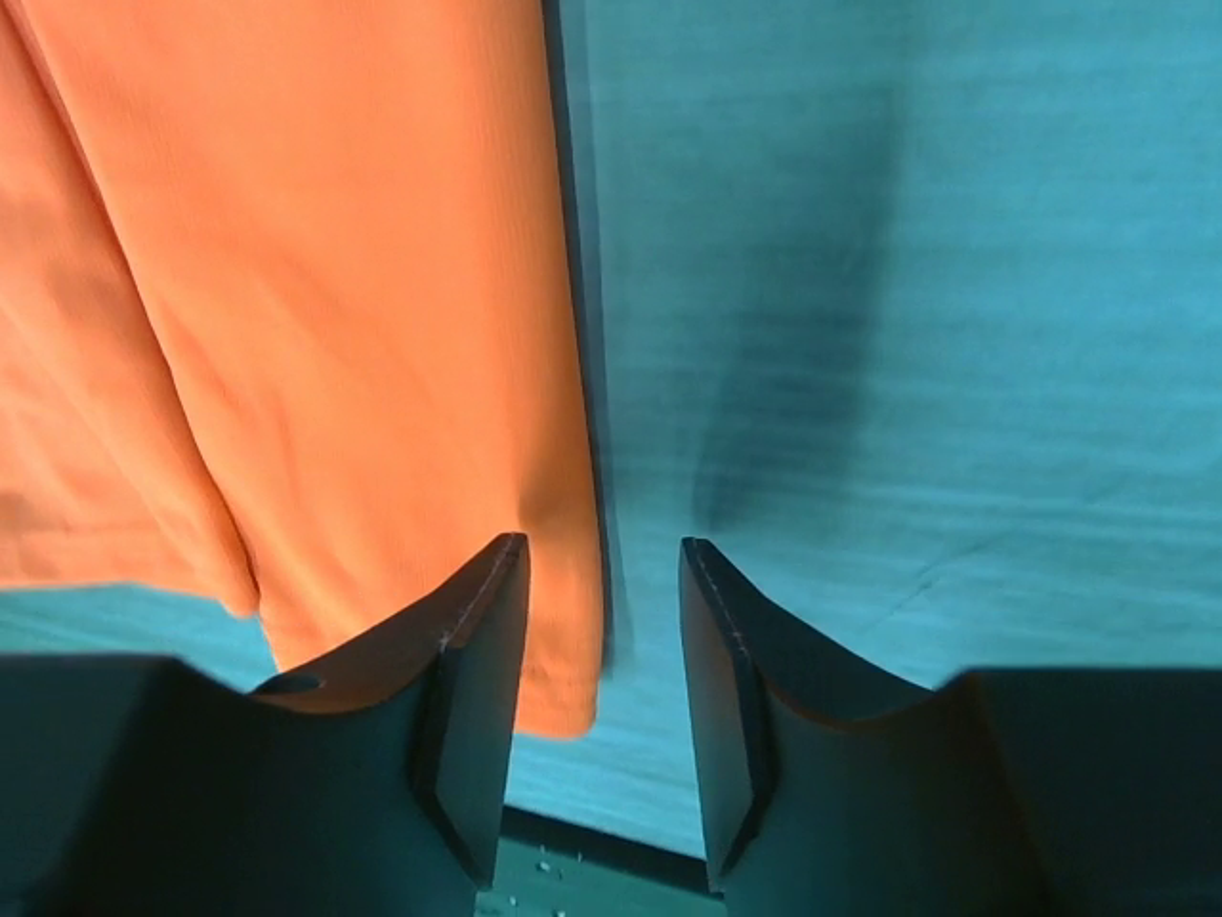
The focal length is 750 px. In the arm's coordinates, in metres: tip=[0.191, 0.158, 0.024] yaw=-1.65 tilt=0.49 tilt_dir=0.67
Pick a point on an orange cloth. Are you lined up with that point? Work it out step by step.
Orange cloth: at (291, 377)
Spot straight below the gripper: (622, 512)
Offset right in the image ≈ -0.080 m
Offset up in the image ≈ 0.021 m
Image right, in the arm's axes = (cos(yaw), sin(yaw)) = (cos(-1.65), sin(-1.65)) = (-0.079, -0.997)
Image up, in the arm's axes = (-sin(yaw), cos(yaw)) = (0.997, -0.079)
Move = offset right × image right + offset up × image up = -0.080 × (-0.079, -0.997) + 0.021 × (0.997, -0.079) = (0.027, 0.078) m
Goal = tip + move = (0.191, 0.158) + (0.027, 0.078) = (0.218, 0.236) m
Distance to move = √(0.027² + 0.078²) = 0.083 m
Lined up (within 0.02 m)? 0.083 ≥ 0.02, so no
